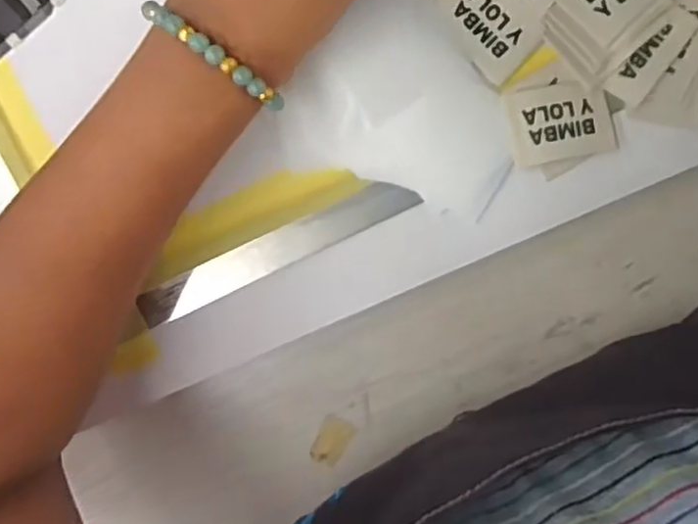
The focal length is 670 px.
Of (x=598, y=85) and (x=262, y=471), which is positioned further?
(x=262, y=471)

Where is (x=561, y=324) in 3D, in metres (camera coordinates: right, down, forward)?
(0.111, 0.031, 0.341)

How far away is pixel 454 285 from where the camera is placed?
13.39 inches

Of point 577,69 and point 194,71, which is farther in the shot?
point 577,69

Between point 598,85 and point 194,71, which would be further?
point 598,85

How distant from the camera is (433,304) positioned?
343mm

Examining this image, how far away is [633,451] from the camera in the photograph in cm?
24.7

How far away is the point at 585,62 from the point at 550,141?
3.9 centimetres

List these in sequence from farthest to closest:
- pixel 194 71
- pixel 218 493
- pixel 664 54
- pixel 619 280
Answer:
pixel 218 493
pixel 619 280
pixel 664 54
pixel 194 71

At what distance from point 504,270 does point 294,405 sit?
12.9 cm

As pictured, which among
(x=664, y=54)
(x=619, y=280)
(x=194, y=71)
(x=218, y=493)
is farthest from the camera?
(x=218, y=493)

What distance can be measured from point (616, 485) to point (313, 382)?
16.0 cm

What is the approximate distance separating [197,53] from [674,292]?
258mm

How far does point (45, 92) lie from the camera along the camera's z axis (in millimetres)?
322

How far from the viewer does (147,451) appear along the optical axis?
36.6 cm

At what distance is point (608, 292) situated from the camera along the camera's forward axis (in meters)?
0.339

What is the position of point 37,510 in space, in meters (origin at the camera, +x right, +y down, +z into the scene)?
(-0.118, 0.094, 0.276)

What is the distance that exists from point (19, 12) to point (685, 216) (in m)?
0.333

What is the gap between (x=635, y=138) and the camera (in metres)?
0.304

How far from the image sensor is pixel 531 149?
0.305 m

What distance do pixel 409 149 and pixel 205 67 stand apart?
9.9 centimetres

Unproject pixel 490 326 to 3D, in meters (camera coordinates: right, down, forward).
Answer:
(0.075, 0.032, 0.343)

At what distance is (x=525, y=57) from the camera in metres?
0.300
